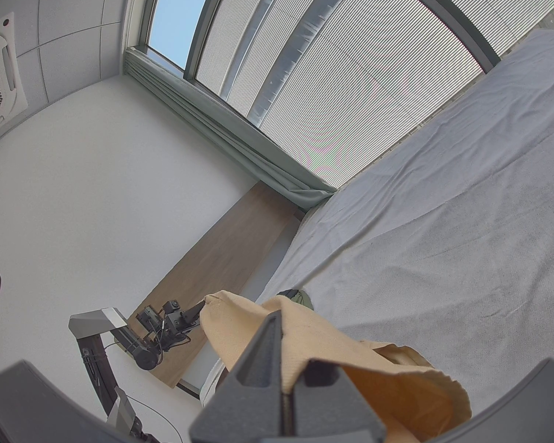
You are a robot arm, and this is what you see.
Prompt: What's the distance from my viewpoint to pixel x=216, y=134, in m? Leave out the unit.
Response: 1.400

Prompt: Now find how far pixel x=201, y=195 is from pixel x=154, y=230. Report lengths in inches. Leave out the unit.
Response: 15.9

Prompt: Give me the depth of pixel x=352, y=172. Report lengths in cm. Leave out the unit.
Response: 124.0

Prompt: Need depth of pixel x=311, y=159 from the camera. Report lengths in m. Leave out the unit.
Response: 1.325

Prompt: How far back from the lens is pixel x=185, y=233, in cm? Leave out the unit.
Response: 114.0

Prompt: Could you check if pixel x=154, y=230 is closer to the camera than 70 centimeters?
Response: no

